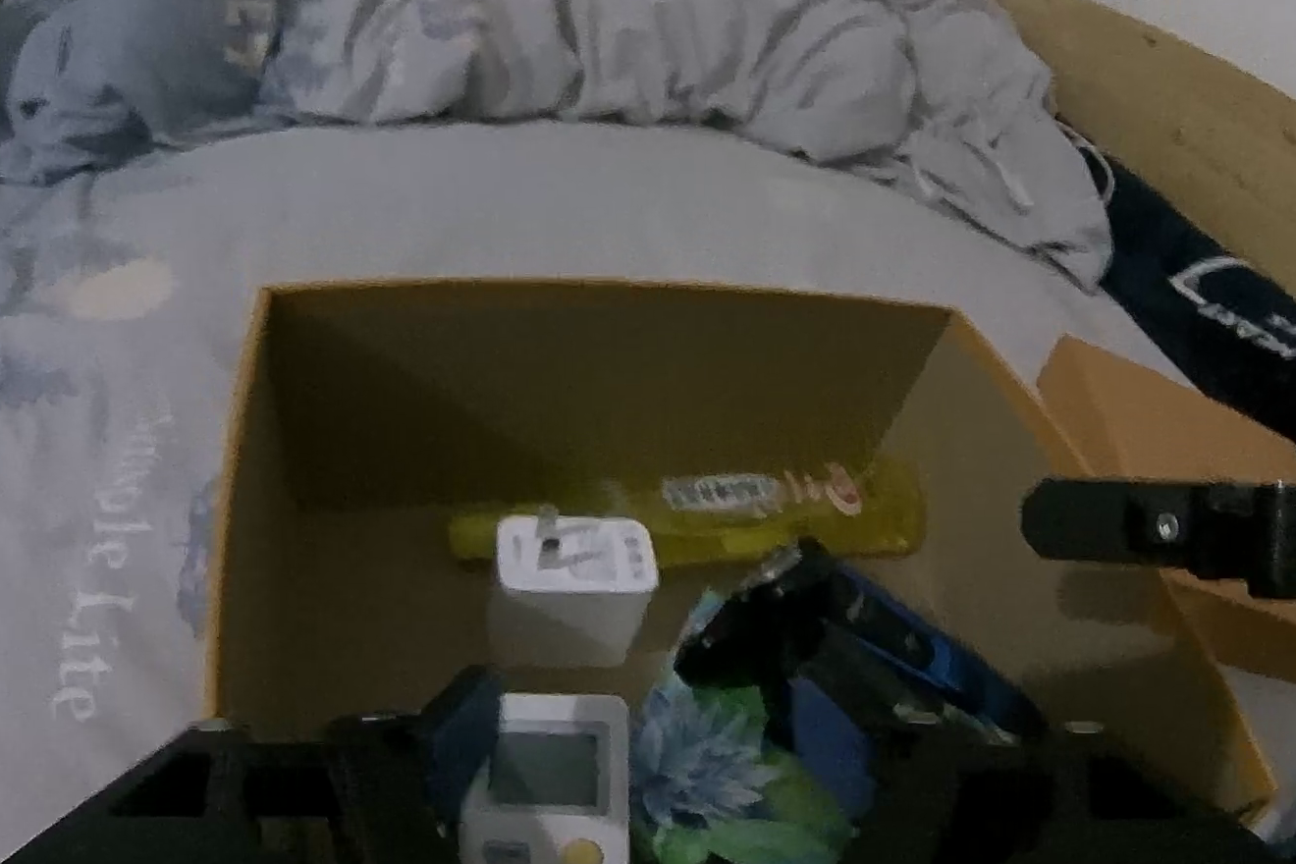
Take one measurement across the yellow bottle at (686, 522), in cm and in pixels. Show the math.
True span ≈ 3.7 cm
Edge pixels: (684, 477), (688, 565)
Apparent span = √((688 - 684)² + (565 - 477)²) = 88 px
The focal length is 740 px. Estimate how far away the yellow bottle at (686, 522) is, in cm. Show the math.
Distance = focal length · true span / apparent span = 740 · 3.7 / 88 = 31.1 cm
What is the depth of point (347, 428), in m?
0.26
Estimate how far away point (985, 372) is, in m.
0.30
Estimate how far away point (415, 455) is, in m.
0.28
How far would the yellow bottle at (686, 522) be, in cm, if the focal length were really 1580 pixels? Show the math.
Distance = focal length · true span / apparent span = 1580 · 3.7 / 88 = 66.4 cm
